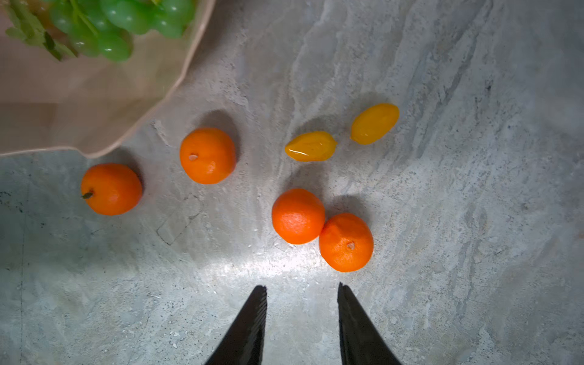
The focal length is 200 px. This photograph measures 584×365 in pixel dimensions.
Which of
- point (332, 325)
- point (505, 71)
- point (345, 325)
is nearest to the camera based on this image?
point (345, 325)

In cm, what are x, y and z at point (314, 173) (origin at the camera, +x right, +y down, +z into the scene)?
(1.2, -0.5, 17.7)

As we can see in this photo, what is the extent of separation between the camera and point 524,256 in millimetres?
173

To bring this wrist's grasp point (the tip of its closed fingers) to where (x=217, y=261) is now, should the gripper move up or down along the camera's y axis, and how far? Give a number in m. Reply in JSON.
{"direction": "down", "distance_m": 0.022}

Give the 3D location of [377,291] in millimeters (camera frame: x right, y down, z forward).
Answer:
(70, 95, 187)

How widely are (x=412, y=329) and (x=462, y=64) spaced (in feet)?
0.71

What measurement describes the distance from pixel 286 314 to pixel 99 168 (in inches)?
7.93

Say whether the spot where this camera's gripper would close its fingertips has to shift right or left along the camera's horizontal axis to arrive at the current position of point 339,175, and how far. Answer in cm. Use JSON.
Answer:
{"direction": "right", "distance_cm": 3.5}

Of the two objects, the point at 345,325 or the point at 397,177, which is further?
the point at 397,177

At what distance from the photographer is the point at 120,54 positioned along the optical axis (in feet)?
0.53

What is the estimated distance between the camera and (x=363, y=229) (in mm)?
155

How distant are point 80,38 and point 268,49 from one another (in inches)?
5.49

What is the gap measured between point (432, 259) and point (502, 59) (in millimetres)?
157

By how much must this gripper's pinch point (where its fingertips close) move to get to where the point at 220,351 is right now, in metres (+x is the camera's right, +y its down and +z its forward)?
(-0.021, -0.007, -0.038)

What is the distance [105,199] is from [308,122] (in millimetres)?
173

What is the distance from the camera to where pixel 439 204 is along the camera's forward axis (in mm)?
173

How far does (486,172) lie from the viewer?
0.17 m

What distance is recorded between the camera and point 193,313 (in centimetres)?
20.6

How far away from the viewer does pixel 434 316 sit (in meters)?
0.19

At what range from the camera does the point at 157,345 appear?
21.4 centimetres

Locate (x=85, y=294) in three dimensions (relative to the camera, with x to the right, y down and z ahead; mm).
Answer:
(-223, 111, 213)

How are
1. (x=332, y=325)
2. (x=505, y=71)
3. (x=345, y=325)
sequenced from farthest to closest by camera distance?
(x=332, y=325) > (x=505, y=71) > (x=345, y=325)

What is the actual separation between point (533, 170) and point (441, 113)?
0.09 m

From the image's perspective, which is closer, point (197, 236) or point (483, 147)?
point (483, 147)

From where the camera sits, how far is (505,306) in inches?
7.09

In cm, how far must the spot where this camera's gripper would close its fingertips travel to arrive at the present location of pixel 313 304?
11.7
